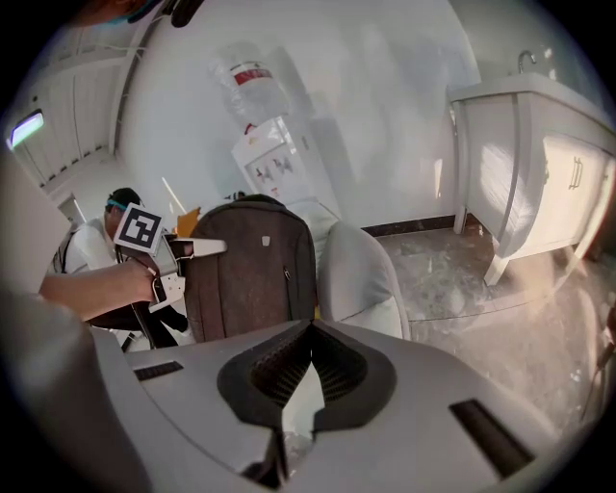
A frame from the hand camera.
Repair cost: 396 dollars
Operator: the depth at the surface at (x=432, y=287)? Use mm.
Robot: 556
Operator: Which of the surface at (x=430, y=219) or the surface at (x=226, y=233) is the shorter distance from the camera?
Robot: surface at (x=226, y=233)
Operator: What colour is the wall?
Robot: White
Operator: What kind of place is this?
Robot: It is an indoor room with a shiny, stone-look floor.
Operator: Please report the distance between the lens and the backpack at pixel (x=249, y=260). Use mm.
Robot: 281
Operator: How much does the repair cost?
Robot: 396 dollars
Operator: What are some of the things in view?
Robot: Backpack, water dispenser, sink cabinet, chair, person
